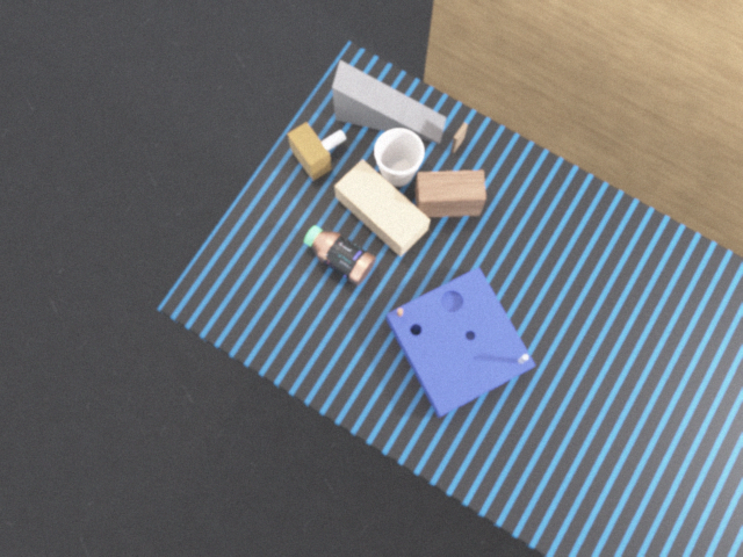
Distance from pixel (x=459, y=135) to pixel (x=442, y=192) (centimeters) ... 10.5
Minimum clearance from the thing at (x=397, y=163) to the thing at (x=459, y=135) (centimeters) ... 5.8
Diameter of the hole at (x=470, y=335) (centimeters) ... 1.5
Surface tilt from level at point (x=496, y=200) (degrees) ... 0
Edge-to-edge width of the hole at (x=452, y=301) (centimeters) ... 3.2
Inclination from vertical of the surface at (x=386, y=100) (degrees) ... 59
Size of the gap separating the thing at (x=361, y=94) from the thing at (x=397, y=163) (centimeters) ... 3.3
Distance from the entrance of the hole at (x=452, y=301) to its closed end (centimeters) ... 0.8
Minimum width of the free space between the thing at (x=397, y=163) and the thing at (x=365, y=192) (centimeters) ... 0.6
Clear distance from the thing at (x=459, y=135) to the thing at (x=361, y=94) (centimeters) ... 2.1
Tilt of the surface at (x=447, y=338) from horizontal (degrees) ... 0
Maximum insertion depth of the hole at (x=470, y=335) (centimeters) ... 1.4
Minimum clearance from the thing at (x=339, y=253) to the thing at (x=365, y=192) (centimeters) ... 3.4
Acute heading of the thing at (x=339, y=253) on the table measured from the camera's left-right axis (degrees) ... 35
